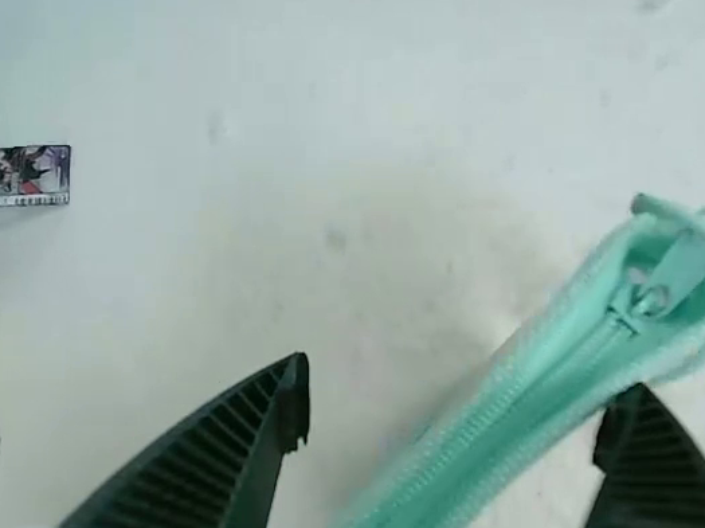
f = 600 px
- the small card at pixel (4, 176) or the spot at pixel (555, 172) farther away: The small card at pixel (4, 176)
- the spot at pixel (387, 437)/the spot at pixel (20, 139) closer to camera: The spot at pixel (387, 437)
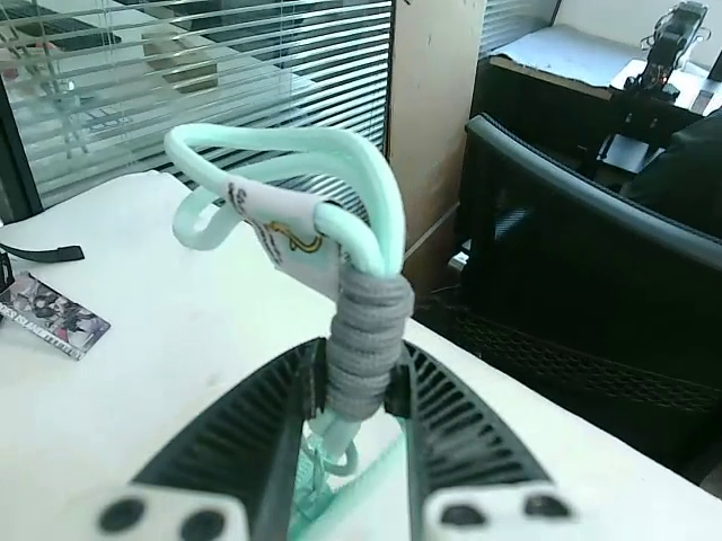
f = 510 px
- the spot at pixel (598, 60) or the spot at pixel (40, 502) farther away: The spot at pixel (598, 60)
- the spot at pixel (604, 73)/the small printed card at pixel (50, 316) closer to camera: The small printed card at pixel (50, 316)
